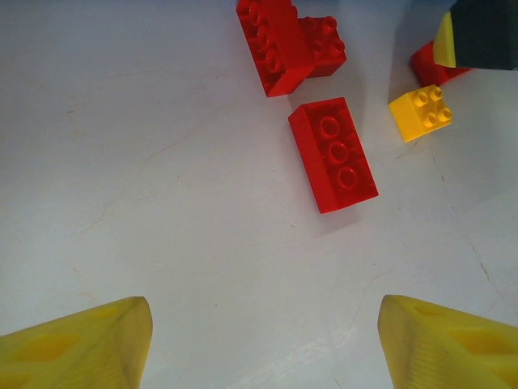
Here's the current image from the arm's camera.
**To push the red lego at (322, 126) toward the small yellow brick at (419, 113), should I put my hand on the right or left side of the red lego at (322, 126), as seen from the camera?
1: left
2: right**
1

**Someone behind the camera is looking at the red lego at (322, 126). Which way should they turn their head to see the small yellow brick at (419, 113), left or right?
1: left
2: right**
2

